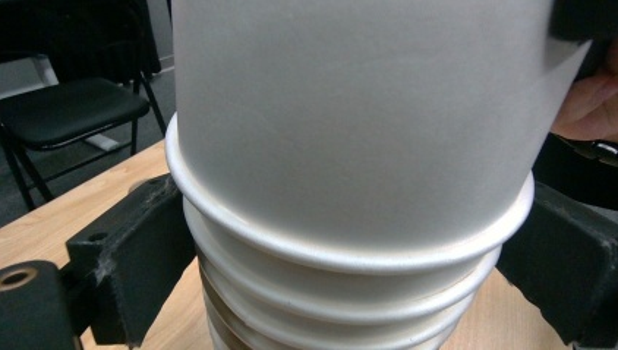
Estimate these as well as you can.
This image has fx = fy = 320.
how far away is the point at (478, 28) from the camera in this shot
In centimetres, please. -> 3.7 cm.
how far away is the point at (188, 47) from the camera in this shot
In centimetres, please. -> 4.9 cm.
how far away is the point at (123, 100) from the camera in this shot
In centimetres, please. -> 110.3 cm.
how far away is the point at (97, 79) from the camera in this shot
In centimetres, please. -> 123.8 cm.
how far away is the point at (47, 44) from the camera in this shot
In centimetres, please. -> 146.8 cm.
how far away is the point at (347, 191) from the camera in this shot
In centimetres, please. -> 4.7 cm.
